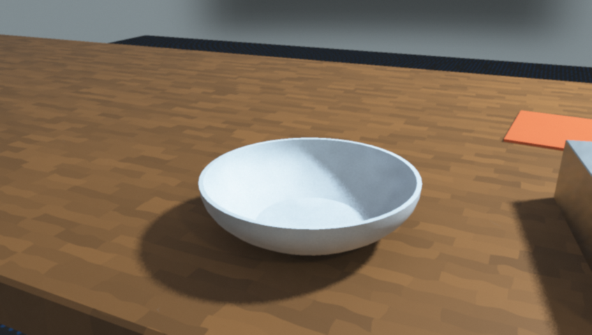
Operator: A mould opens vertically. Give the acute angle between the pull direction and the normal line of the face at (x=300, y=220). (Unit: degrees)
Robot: 0
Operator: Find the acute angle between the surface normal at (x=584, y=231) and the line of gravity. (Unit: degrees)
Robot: 90
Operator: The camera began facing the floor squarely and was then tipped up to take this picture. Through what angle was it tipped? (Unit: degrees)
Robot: 67
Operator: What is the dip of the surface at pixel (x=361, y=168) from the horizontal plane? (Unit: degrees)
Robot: 52
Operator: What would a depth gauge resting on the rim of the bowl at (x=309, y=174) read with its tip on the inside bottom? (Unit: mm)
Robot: 26
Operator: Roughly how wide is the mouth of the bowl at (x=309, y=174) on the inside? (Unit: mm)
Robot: 104
